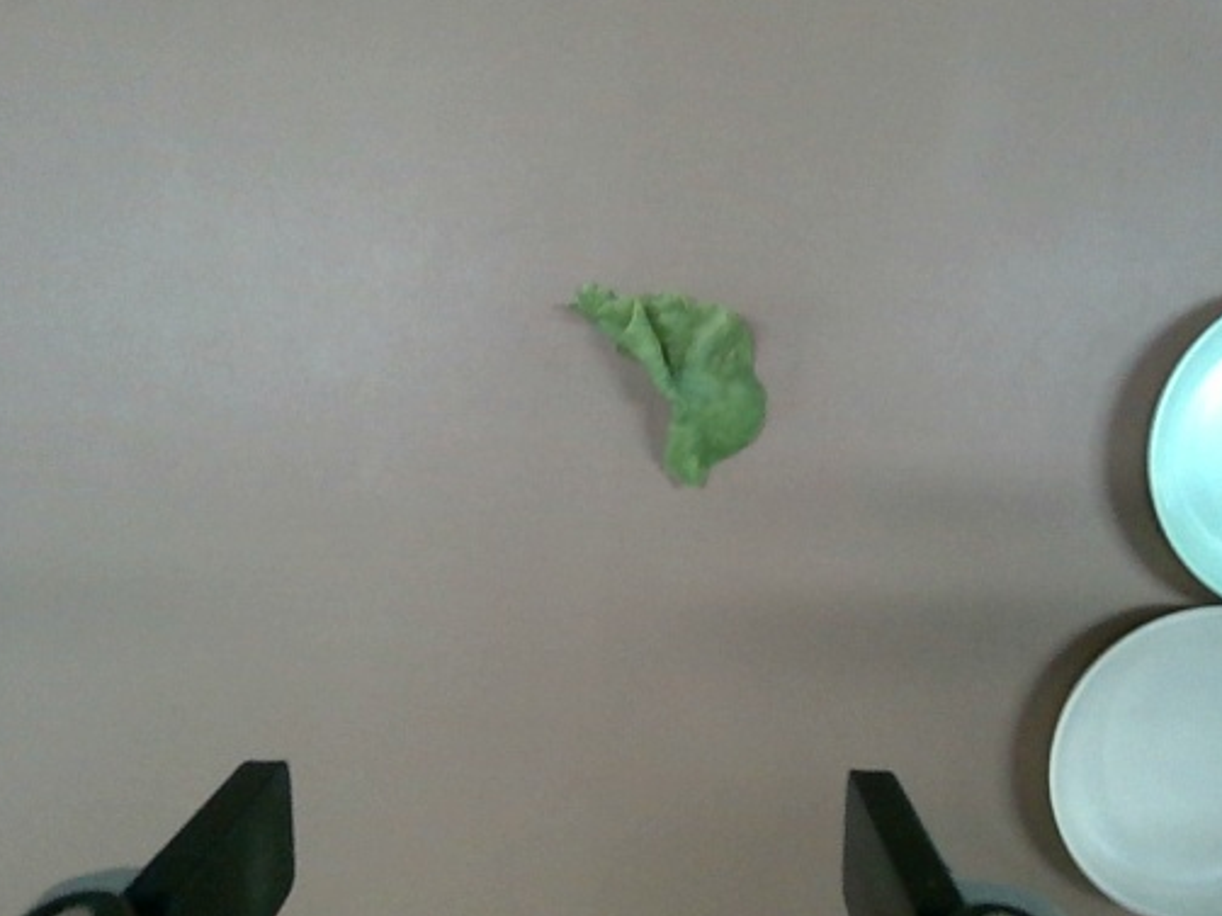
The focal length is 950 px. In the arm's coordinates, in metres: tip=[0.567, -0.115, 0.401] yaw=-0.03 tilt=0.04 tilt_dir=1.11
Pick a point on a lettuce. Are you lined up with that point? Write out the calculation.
Lettuce: at (691, 377)
Going straight down, the gripper lands at: (603, 528)
Gap right in the picture ≈ 0.051 m
Gap up in the picture ≈ 0.089 m
Picture right, in the arm's axes = (cos(yaw), sin(yaw)) = (cos(-0.03), sin(-0.03)) = (1.000, -0.030)
Picture up, in the arm's axes = (-sin(yaw), cos(yaw)) = (0.030, 1.000)
Move = gap right × picture right + gap up × picture up = 0.051 × (1.000, -0.030) + 0.089 × (0.030, 1.000) = (0.054, 0.087) m
Goal = tip + move = (0.567, -0.115) + (0.054, 0.087) = (0.621, -0.028) m
Distance to move = √(0.054² + 0.087²) = 0.102 m
Lined up (within 0.02 m)? 0.102 ≥ 0.02, so no
